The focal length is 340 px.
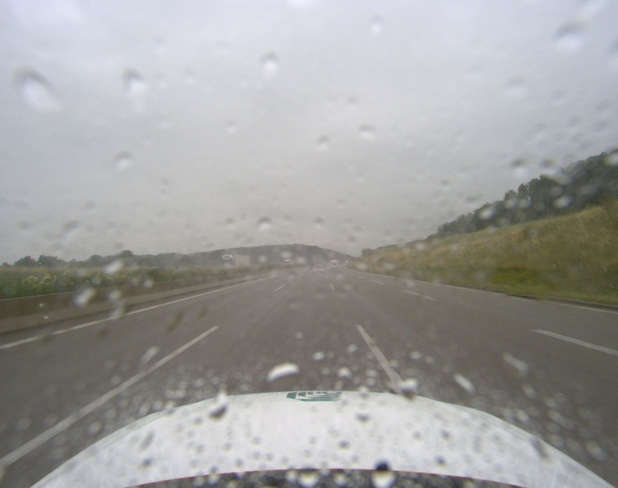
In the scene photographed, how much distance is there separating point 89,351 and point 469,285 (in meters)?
20.3

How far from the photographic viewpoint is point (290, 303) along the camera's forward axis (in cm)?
1334

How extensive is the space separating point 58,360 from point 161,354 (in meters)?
1.73

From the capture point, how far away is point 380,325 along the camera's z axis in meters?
8.46

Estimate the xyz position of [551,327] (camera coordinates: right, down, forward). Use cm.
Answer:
(559, 191, 771)

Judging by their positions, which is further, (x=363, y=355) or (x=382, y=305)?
(x=382, y=305)

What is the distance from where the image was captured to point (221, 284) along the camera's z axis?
2586 cm

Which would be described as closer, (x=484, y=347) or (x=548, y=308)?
(x=484, y=347)

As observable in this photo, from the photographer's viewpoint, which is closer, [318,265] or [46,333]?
[46,333]

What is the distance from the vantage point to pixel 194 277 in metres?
21.4

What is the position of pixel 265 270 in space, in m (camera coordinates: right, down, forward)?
(-6.31, 3.78, 48.39)

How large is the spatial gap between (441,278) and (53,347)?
27324 millimetres

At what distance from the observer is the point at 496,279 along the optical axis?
80.3ft

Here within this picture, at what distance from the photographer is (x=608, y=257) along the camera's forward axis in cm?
1694

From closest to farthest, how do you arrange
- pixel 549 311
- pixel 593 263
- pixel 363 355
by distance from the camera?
pixel 363 355 → pixel 549 311 → pixel 593 263

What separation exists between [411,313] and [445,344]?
160 inches

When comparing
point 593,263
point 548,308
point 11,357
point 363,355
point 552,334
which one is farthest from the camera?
point 593,263

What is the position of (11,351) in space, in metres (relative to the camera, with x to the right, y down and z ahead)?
(-5.78, 2.07, 6.48)

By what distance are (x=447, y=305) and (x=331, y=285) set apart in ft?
42.0

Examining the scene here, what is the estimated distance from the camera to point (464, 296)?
1519 cm

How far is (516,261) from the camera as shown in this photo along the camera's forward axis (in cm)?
2417

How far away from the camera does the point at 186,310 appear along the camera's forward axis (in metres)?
12.0

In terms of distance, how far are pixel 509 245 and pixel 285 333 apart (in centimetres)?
2720
